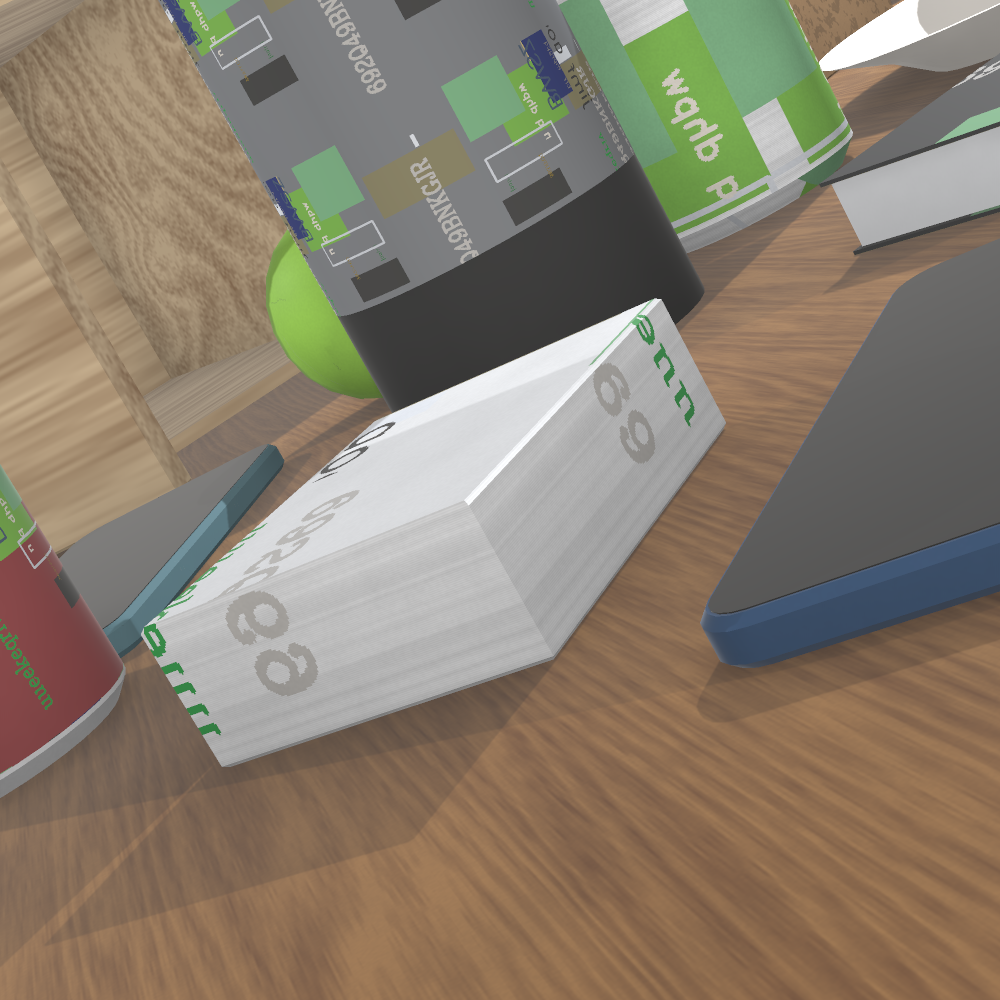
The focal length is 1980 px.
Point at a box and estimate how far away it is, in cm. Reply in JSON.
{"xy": [442, 541], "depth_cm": 29.8}
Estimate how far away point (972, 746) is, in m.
0.205
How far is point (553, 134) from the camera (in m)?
0.476
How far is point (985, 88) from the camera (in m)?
0.458
